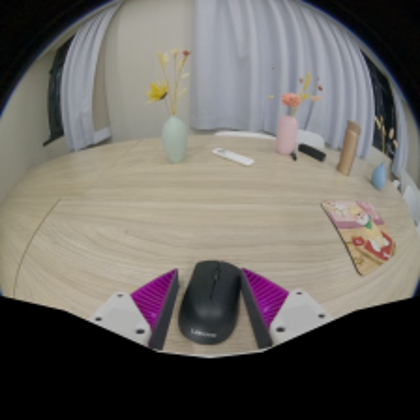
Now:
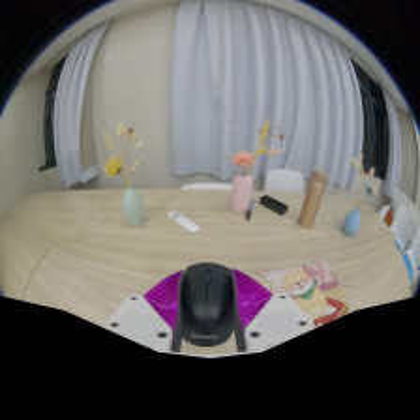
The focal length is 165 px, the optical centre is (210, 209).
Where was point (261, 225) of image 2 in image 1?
[309, 166]
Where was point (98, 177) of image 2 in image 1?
[111, 138]
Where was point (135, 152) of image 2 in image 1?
[154, 109]
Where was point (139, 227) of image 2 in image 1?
[181, 163]
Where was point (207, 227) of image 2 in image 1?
[259, 162]
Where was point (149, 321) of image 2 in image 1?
on the gripper
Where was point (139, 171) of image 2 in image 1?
[158, 128]
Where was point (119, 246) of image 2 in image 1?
[160, 181]
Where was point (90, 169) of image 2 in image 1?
[103, 130]
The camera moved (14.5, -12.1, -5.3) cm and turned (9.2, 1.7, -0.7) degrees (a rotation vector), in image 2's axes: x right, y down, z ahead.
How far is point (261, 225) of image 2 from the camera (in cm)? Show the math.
Same point in image 1: (309, 166)
Lens distortion: too large to triangulate
Depth by eye ≈ 55.0 cm
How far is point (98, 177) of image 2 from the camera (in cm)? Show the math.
Same point in image 1: (111, 138)
Lens distortion: too large to triangulate
Depth by eye ≈ 116.2 cm
